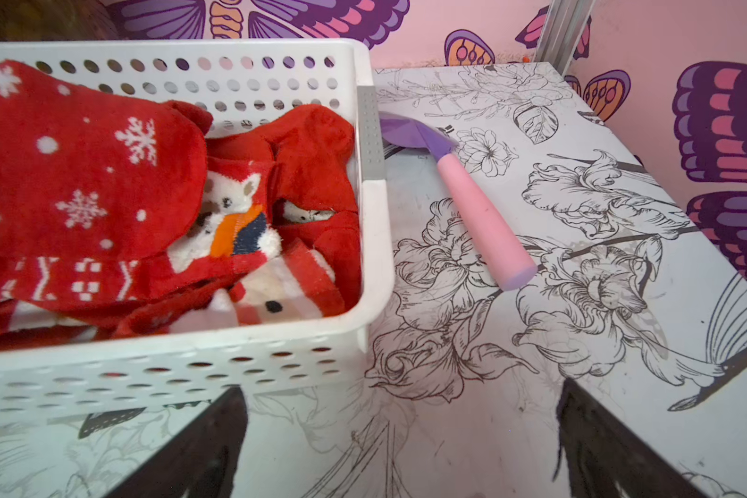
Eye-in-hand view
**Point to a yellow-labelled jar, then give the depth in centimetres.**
Not found

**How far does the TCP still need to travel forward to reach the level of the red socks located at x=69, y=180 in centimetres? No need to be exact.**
7

